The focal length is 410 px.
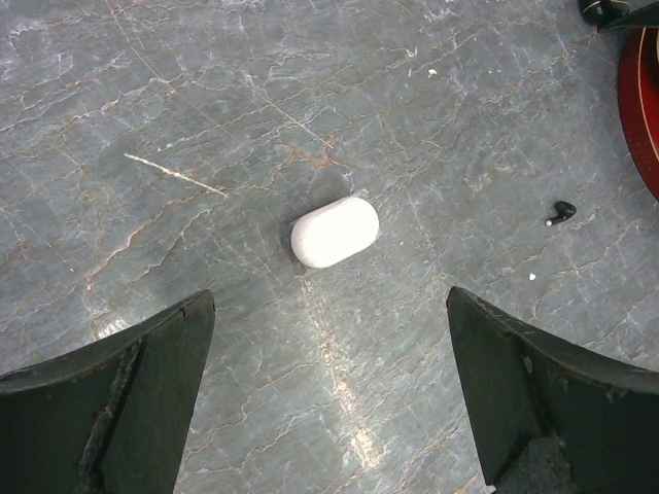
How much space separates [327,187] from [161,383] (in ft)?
0.72

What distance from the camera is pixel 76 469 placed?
0.07 m

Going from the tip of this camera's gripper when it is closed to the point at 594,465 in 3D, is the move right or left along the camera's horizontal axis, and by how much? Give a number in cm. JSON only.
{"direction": "right", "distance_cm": 4.5}

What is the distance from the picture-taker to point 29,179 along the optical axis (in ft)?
0.79

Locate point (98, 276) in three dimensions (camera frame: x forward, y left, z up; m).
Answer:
(0.248, 0.147, -0.017)

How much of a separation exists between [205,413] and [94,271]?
0.374 feet

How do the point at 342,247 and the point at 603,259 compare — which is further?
the point at 603,259

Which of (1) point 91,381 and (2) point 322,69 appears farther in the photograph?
(2) point 322,69

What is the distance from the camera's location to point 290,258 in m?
0.29

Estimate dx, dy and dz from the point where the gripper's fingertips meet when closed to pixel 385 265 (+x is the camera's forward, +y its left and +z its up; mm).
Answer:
(166, -41, 6)

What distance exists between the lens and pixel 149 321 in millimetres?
112

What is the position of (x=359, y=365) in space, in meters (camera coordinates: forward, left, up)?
(0.300, -0.018, -0.087)

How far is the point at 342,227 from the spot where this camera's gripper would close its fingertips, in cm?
13.4

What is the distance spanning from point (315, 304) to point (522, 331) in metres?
0.20

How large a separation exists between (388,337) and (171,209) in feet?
0.60

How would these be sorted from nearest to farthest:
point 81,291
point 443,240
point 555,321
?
point 81,291, point 443,240, point 555,321

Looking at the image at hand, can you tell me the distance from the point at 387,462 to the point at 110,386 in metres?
0.27

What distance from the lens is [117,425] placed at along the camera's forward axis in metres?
0.08

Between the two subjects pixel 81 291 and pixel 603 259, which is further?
pixel 603 259

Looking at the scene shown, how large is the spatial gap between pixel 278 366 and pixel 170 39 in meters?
0.24

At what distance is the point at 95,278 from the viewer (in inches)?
9.72

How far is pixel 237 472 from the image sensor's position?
0.26 meters

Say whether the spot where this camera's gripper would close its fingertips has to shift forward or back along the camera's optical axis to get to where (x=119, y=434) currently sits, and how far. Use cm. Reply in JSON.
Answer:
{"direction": "back", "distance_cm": 6.5}

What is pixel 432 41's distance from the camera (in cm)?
35.4

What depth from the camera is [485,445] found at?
0.371 ft

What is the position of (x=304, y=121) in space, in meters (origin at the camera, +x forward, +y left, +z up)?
(0.305, 0.024, 0.096)

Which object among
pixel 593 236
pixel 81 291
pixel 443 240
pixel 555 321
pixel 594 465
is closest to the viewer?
pixel 594 465
